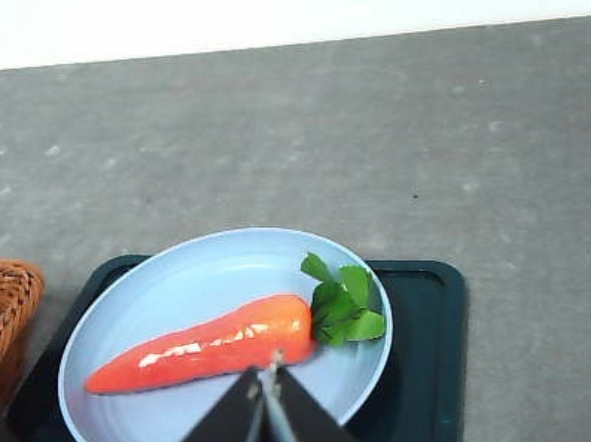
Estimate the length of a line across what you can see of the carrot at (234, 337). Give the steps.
Actual size ≈ 12.0 cm
Edges: (110, 360), (311, 323)
Apparent size = sqrt((311 - 110)^2 + (360 - 323)^2) = 204 px
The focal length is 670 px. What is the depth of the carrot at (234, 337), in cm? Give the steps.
Distance = focal length * actual size / apparent size = 670 * 12.0 / 204 = 39.4 cm
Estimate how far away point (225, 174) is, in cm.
58.3
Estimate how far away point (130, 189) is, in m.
0.598
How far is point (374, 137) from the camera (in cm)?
58.0
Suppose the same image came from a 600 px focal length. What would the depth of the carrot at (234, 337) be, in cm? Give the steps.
Distance = focal length * actual size / apparent size = 600 * 12.0 / 204 = 35.3 cm
